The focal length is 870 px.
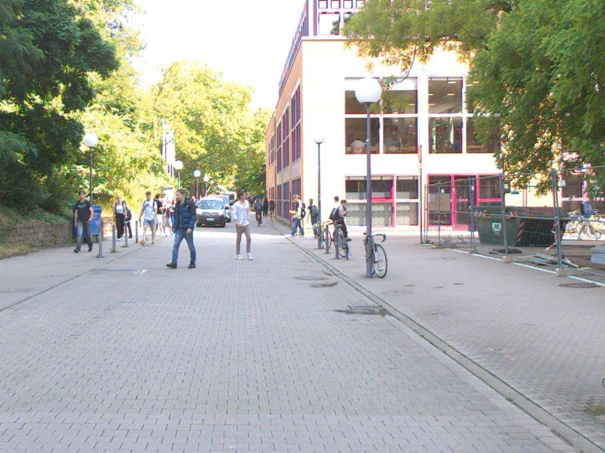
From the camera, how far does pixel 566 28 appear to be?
53.2 feet

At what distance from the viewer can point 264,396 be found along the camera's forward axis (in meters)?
6.96

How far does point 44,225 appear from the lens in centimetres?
2926

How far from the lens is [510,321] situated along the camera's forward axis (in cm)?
1115

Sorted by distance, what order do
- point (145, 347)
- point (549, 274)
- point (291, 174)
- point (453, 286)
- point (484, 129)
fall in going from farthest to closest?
1. point (291, 174)
2. point (484, 129)
3. point (549, 274)
4. point (453, 286)
5. point (145, 347)

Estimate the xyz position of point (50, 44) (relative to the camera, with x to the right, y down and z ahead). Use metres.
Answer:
(-7.67, -5.30, 26.16)

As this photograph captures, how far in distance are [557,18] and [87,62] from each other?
16.5 meters

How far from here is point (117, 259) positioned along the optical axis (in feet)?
77.2

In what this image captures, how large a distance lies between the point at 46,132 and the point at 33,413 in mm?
24807

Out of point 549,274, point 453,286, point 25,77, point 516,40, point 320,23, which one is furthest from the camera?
point 320,23

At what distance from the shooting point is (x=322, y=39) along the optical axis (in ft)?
140

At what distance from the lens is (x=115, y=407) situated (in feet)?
22.0

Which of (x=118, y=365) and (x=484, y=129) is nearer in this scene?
(x=118, y=365)

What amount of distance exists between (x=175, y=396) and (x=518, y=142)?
1527 cm

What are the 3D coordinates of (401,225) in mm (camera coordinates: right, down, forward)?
(4877, -34, 43376)

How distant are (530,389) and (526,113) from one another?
13.0 metres

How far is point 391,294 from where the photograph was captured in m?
14.7

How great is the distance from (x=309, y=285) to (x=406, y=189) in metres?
31.6

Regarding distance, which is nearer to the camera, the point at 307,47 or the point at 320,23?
the point at 307,47

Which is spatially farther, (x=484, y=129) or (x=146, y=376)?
(x=484, y=129)

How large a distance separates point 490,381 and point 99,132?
3526 cm

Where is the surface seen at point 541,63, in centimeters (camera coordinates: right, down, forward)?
(524, -341, 1934)

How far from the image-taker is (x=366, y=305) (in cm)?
1330
